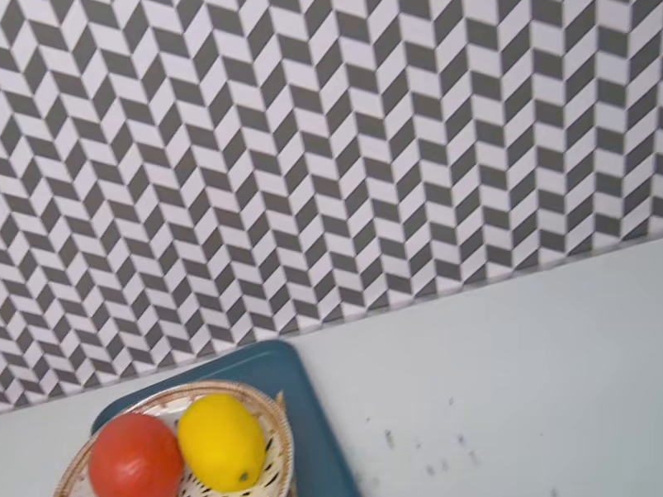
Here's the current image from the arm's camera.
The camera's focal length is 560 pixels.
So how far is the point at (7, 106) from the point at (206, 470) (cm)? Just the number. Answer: 34.9
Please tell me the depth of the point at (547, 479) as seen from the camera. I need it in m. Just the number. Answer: 0.412
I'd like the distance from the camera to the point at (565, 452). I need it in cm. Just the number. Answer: 42.9
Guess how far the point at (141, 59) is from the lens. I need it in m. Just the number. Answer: 0.470
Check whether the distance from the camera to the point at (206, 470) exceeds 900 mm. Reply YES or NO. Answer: NO
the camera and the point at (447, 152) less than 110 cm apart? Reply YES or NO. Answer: YES
